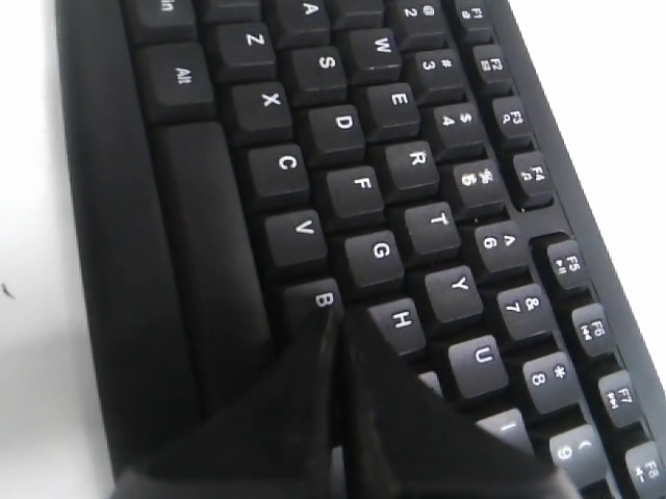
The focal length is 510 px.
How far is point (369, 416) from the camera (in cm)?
7.1
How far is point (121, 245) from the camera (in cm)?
12.6
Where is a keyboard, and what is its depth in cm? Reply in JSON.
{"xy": [285, 161], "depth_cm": 13.8}
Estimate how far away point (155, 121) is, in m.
0.134
